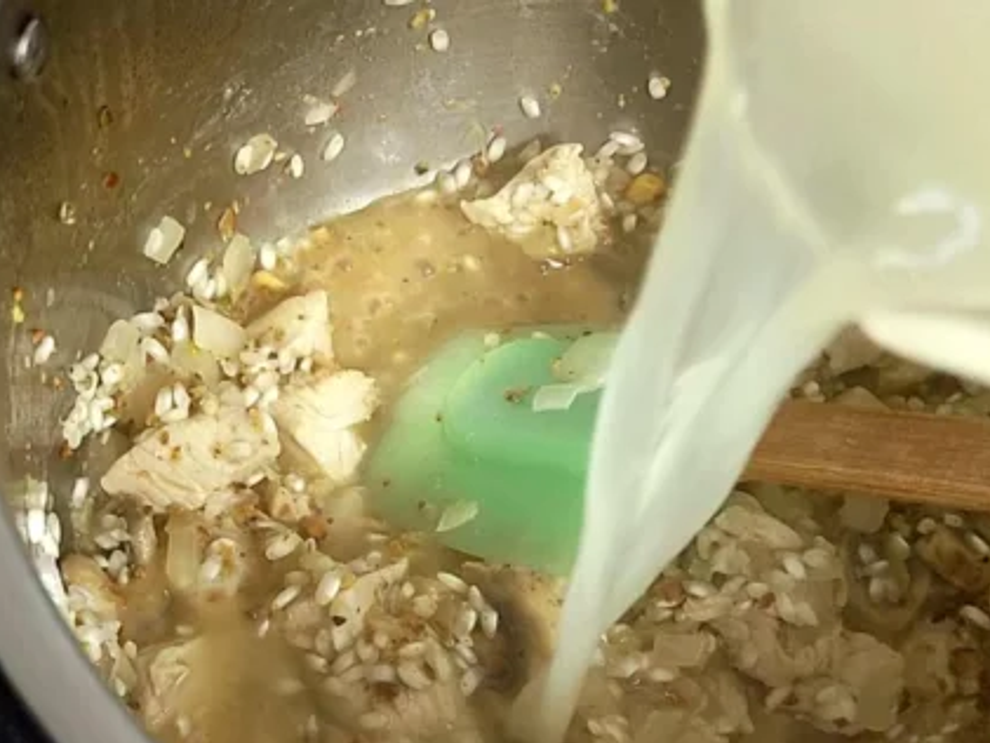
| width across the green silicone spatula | 5.2 cm |
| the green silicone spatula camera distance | 47.9 cm |
